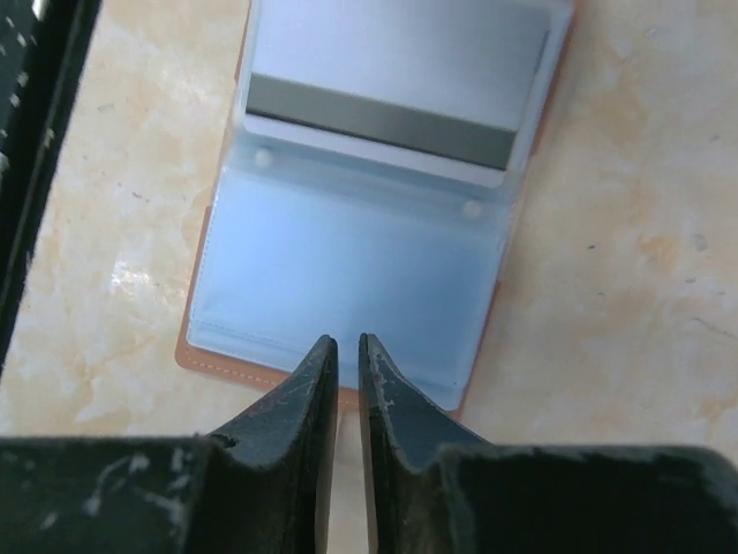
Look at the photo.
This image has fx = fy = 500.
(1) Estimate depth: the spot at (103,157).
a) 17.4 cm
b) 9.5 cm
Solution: a) 17.4 cm
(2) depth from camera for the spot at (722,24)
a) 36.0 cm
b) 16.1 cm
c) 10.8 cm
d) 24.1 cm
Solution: b) 16.1 cm
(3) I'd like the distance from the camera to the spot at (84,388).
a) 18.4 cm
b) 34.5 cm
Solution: a) 18.4 cm
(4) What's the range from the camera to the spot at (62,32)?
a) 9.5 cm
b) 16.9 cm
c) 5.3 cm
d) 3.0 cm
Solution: b) 16.9 cm
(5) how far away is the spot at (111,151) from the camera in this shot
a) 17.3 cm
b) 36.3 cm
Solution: a) 17.3 cm
